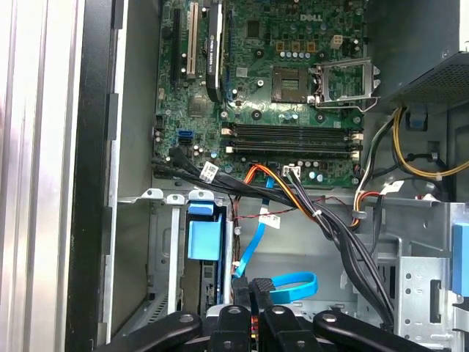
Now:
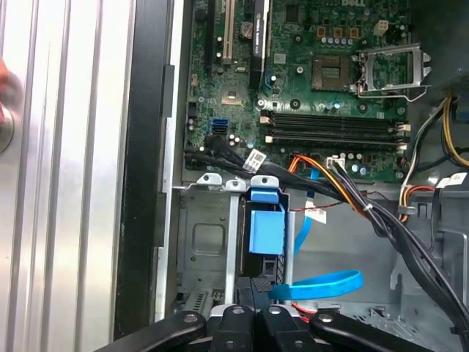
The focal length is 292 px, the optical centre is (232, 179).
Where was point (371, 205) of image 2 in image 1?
[320, 211]
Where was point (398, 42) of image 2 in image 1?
[353, 54]
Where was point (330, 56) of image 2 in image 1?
[289, 69]
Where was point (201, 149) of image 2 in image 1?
[168, 159]
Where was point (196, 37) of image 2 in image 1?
[163, 53]
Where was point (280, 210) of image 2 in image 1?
[217, 220]
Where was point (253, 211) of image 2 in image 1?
[191, 222]
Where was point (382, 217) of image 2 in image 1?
[330, 222]
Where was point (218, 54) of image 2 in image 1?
[183, 70]
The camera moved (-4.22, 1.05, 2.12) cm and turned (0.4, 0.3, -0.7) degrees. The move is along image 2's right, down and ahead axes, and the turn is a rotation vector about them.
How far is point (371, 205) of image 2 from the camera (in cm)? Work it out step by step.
Match in image 1: (320, 211)
Lens distortion: small
Without the rotation = (320, 211) rotated by (-0.4, -0.3, 0.7) degrees = (318, 214)
Disparity in x = 318 - 371 = -53 px
Pixels from centre = 318 - 232 = 86 px
Depth = (focal length · move right - pixels from centre · move ahead) / disparity = (292 · (-4.22) - 86 · 2.12) / (-53) = (-1232.24 - 182.32) / (-53) = -1414.56 / (-53) = 26.7 cm
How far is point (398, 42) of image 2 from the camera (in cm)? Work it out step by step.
Match in image 1: (353, 54)
Lens distortion: small
Without the rotation = (353, 54) rotated by (-0.4, -0.3, 0.7) degrees = (352, 58)
Disparity in x = 352 - 398 = -46 px
Pixels from centre = 352 - 232 = 120 px
Depth = (focal length · move right - pixels from centre · move ahead) / disparity = (292 · (-4.22) - 120 · 2.12) / (-46) = (-1232.24 - 254.4) / (-46) = -1486.64 / (-46) = 32.3 cm
